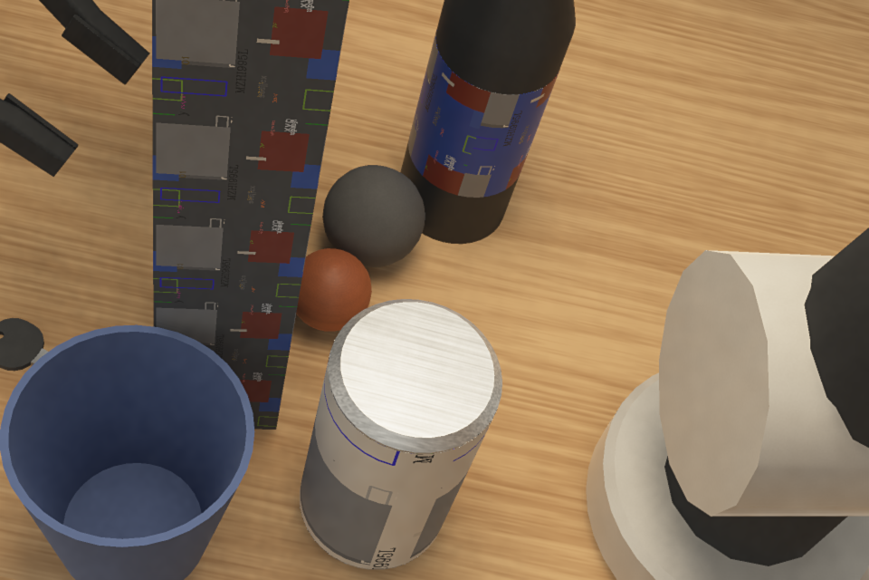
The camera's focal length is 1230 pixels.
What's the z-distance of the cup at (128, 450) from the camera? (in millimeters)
532 mm.
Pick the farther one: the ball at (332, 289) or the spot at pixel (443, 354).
The ball at (332, 289).
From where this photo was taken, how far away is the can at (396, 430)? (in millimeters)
438 mm.
